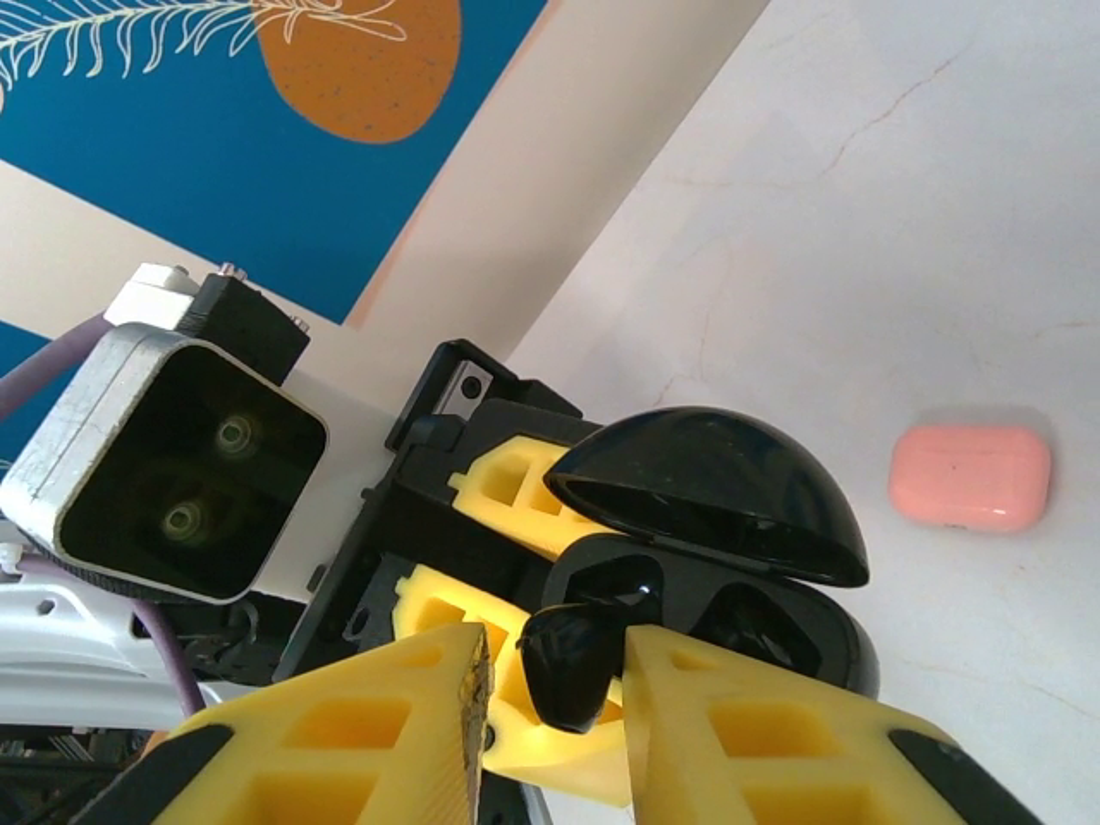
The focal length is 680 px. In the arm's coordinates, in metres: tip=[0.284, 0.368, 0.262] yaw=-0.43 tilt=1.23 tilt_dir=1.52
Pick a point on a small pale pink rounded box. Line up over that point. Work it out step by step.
Small pale pink rounded box: pixel (956, 476)
Where the gripper would land: (556, 653)
Gap right in the picture ≈ 0.007 m
Gap up in the picture ≈ 0.111 m
Picture right, in the arm's axes = (cos(yaw), sin(yaw)) = (cos(-0.43), sin(-0.43)) = (0.909, -0.417)
Picture up, in the arm's axes = (-sin(yaw), cos(yaw)) = (0.417, 0.909)
Move = gap right × picture right + gap up × picture up = 0.007 × (0.909, -0.417) + 0.111 × (0.417, 0.909) = (0.053, 0.098) m
Target = tip + move = (0.284, 0.368) + (0.053, 0.098) = (0.337, 0.466) m
Length of the move = √(0.053² + 0.098²) = 0.111 m
Lined up to begin with (within 0.02 m)? 0.111 ≥ 0.02, so no
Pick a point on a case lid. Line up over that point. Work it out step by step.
Case lid: pixel (708, 482)
Where the gripper would land: (556, 653)
Gap right in the picture ≈ 0.026 m
Gap up in the picture ≈ 0.017 m
Picture right, in the arm's axes = (cos(yaw), sin(yaw)) = (cos(-0.43), sin(-0.43)) = (0.909, -0.417)
Picture up, in the arm's axes = (-sin(yaw), cos(yaw)) = (0.417, 0.909)
Move = gap right × picture right + gap up × picture up = 0.026 × (0.909, -0.417) + 0.017 × (0.417, 0.909) = (0.031, 0.005) m
Target = tip + move = (0.284, 0.368) + (0.031, 0.005) = (0.315, 0.373) m
Length of the move = √(0.031² + 0.005²) = 0.031 m
Lined up to begin with (within 0.02 m)? 0.031 ≥ 0.02, so no
